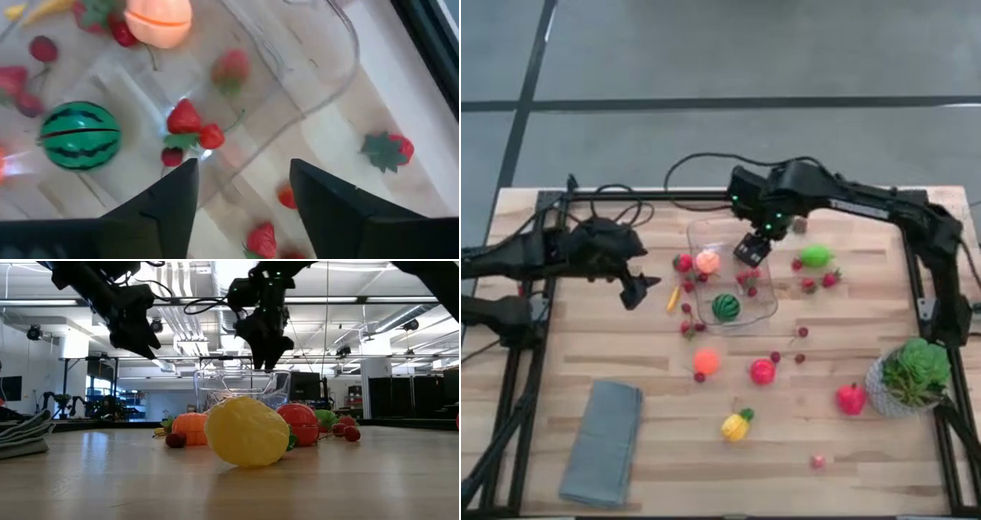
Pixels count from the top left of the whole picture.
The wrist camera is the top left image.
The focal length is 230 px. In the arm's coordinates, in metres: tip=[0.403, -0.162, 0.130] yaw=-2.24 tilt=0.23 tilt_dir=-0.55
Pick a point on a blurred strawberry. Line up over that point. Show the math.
Blurred strawberry: at (232, 68)
Spot straight below the gripper: (242, 130)
Error right in the image ≈ -0.011 m
Error up in the image ≈ 0.063 m
Image right, in the arm's axes = (cos(yaw), sin(yaw)) = (cos(-2.24), sin(-2.24)) = (-0.620, -0.784)
Image up, in the arm's axes = (-sin(yaw), cos(yaw)) = (0.784, -0.620)
Move = error right * image right + error up * image up = -0.011 * (-0.620, -0.784) + 0.063 * (0.784, -0.620) = (0.056, -0.030) m
New position = tip + move = (0.403, -0.162) + (0.056, -0.030) = (0.459, -0.192) m
Distance to move = sqrt(0.056^2 + (-0.030)^2) = 0.064 m
Lined up to begin with (within 0.02 m)? 0.064 >= 0.02, so no
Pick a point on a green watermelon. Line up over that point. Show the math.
Green watermelon: at (78, 135)
Spot straight below the gripper: (242, 130)
Error right in the image ≈ -0.130 m
Error up in the image ≈ 0.005 m (measured in the arm's xy plane; from this camera angle, the point appears below the landing spot)
Image right, in the arm's axes = (cos(yaw), sin(yaw)) = (cos(-2.24), sin(-2.24)) = (-0.620, -0.784)
Image up, in the arm's axes = (-sin(yaw), cos(yaw)) = (0.784, -0.620)
Move = error right * image right + error up * image up = -0.130 * (-0.620, -0.784) + 0.005 * (0.784, -0.620) = (0.085, 0.099) m
New position = tip + move = (0.403, -0.162) + (0.085, 0.099) = (0.488, -0.063) m
Distance to move = sqrt(0.085^2 + 0.099^2) = 0.130 m
Lined up to begin with (within 0.02 m)? 0.130 >= 0.02, so no
